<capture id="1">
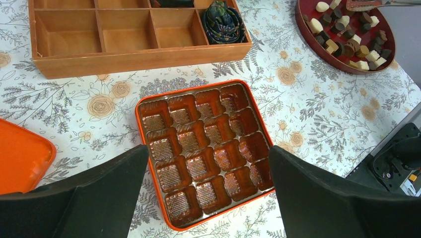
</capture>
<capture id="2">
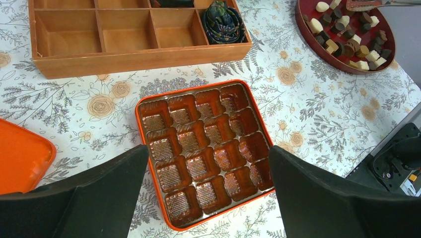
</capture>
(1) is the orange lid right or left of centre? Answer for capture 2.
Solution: Left.
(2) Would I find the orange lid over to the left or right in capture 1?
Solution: Left.
